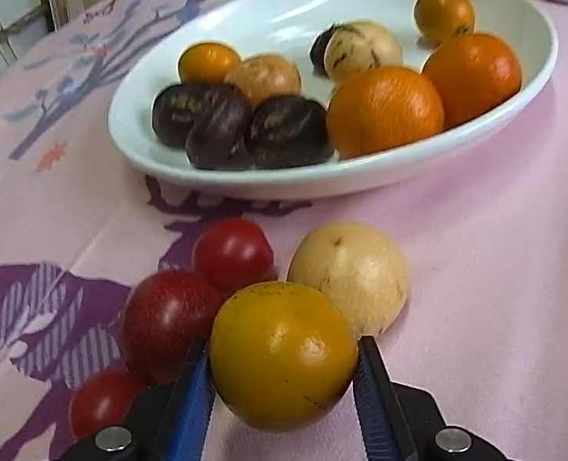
Give me the range from the camera to pixel (317,14).
33.3 cm

Is pixel (522,167) more than 30 cm from where the picture was taken? True or false?
false

Which is farther away in this picture, pixel (475,110) or pixel (542,310)?
pixel (475,110)

At what distance from the camera does pixel (287,192) appear?
18.0 cm

Is pixel (542,192) or pixel (149,45) the nearer one?
pixel (542,192)

